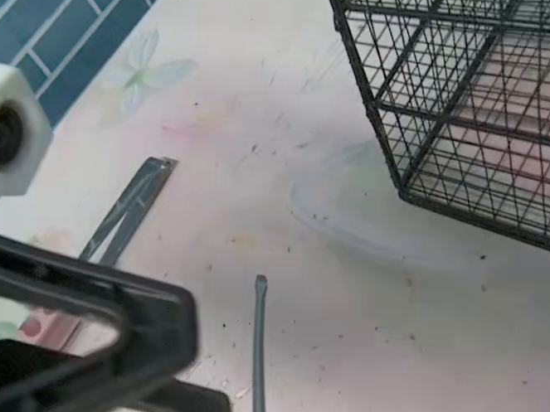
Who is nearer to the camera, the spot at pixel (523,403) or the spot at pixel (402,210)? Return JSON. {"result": "spot at pixel (523,403)"}
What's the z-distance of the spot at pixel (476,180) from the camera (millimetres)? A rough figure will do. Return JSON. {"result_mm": 367}
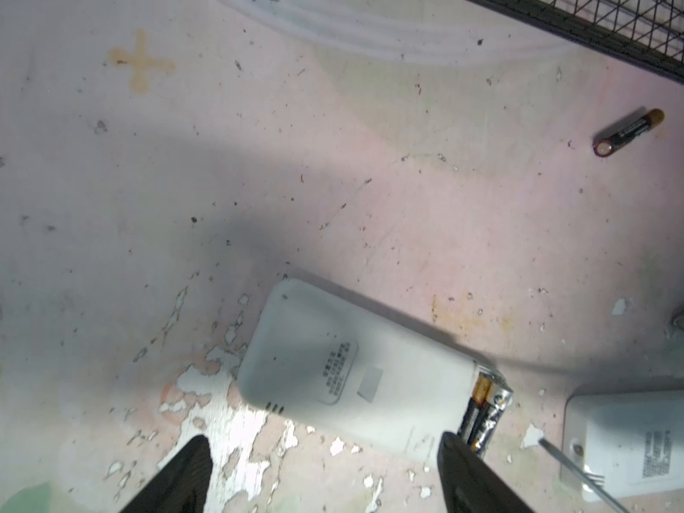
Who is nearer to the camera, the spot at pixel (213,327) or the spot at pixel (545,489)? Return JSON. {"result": "spot at pixel (213,327)"}
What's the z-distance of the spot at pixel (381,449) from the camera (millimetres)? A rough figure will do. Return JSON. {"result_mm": 130}
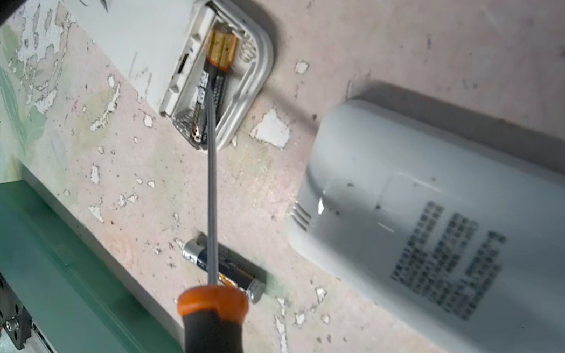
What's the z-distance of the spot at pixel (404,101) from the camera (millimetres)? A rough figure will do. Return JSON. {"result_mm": 122}
